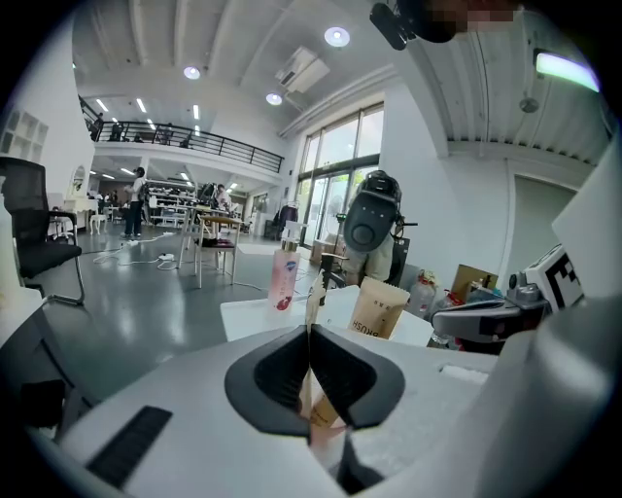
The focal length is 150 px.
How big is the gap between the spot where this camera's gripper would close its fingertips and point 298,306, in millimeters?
362

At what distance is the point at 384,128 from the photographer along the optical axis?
2216 millimetres

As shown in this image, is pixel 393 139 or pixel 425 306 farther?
pixel 393 139

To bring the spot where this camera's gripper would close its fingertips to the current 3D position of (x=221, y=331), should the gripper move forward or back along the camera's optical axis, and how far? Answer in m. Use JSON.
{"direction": "forward", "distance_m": 0.681}

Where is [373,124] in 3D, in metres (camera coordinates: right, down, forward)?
(1.479, -2.947, 2.667)

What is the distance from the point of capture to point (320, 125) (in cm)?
380.4

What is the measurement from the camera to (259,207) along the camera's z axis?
5734mm

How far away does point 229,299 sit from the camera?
1159 mm

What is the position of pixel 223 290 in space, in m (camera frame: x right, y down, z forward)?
(-0.832, 0.378, 1.260)

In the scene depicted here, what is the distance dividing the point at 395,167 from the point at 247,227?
18.275 ft

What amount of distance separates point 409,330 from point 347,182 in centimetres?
348.7

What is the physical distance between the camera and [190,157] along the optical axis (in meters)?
3.374

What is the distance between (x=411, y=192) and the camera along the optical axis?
2020mm

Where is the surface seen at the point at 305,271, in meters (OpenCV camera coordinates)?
(-0.078, 0.344, 2.365)

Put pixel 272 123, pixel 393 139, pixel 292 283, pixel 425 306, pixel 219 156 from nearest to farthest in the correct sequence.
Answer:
pixel 292 283 → pixel 425 306 → pixel 393 139 → pixel 219 156 → pixel 272 123

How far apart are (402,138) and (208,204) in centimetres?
324.5

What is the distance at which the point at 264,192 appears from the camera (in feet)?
18.706

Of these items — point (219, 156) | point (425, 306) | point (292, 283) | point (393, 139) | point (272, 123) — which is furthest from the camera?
point (272, 123)

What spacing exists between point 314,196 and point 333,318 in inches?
166.31

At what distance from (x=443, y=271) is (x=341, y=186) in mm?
2860

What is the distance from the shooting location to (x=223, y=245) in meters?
1.270

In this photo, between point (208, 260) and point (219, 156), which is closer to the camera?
point (208, 260)

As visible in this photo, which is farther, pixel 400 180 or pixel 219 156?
pixel 219 156

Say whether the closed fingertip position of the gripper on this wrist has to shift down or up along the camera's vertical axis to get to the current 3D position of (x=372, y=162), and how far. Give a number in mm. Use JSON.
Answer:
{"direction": "up", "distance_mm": 1890}

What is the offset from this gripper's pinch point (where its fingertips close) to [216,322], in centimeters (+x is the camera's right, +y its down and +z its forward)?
(-65.1, 43.7, 73.8)

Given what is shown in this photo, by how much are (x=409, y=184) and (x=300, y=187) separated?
137.40 inches

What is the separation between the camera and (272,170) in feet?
16.476
